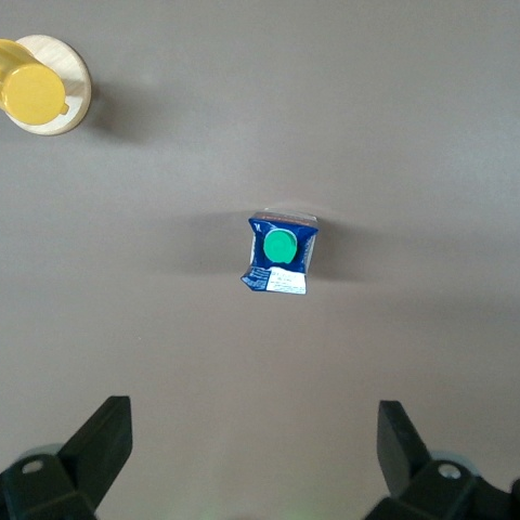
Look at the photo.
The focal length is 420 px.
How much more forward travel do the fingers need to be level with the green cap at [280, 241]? 9.7 in
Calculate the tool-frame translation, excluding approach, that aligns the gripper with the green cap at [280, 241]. right 0.3 in / up 2.5 in
